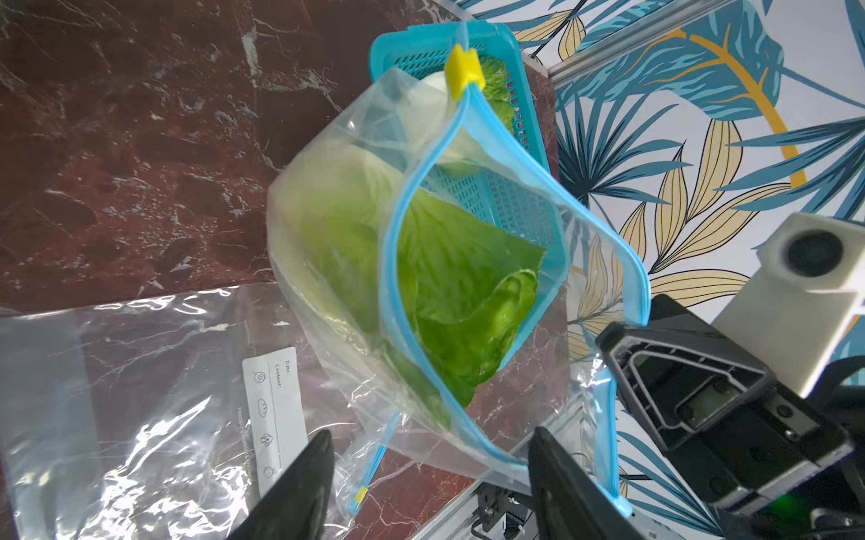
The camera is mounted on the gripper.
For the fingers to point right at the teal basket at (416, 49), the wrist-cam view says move up.
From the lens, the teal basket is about 30 cm away.
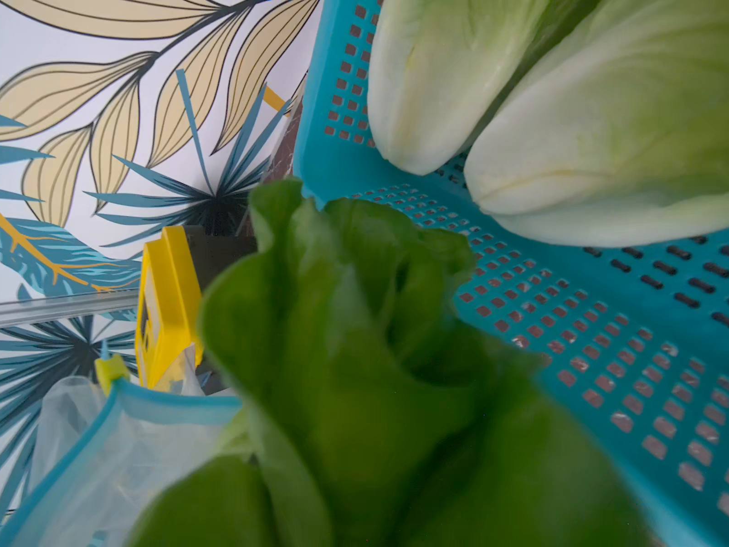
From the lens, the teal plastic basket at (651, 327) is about 17 cm away.
